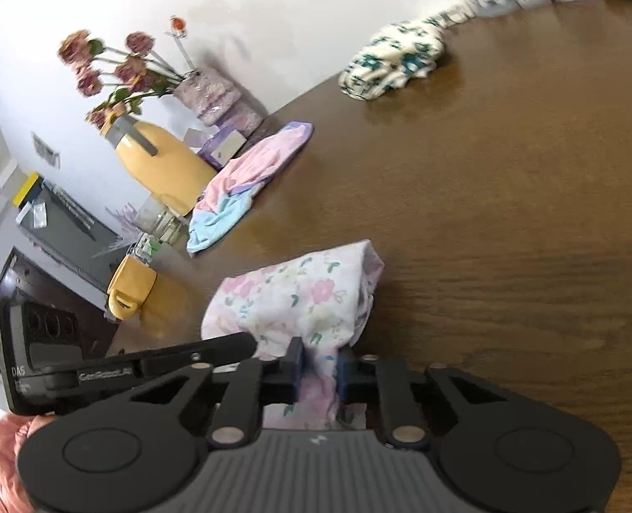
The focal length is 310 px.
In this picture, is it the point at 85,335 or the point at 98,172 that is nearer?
the point at 98,172

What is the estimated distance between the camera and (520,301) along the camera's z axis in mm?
120

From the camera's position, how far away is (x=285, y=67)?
0.655 meters

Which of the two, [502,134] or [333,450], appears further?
[502,134]

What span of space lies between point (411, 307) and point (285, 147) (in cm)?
37.2

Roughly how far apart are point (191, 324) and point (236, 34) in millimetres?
679

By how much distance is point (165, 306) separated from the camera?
44.3cm

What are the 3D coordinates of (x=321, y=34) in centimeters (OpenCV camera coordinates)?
(1.1, -48.2, 54.8)

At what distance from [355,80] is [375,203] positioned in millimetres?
217

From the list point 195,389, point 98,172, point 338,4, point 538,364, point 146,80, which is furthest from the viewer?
point 98,172

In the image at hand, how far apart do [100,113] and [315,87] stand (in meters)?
0.634

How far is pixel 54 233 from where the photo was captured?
221.0 cm

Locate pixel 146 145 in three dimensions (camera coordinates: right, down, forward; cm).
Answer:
(-36.4, -24.3, 56.7)

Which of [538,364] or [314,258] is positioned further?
[314,258]

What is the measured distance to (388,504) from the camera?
36mm

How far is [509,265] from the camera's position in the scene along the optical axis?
0.440ft

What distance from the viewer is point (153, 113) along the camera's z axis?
36.91 inches

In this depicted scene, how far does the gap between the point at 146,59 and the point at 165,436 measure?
0.807 metres

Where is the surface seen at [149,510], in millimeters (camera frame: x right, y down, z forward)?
(-26, 39, 31)

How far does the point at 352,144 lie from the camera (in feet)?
1.074

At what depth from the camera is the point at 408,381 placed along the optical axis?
7.8cm

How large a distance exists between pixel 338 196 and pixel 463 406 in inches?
9.38

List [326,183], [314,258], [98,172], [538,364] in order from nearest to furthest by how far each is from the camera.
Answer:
[538,364]
[314,258]
[326,183]
[98,172]
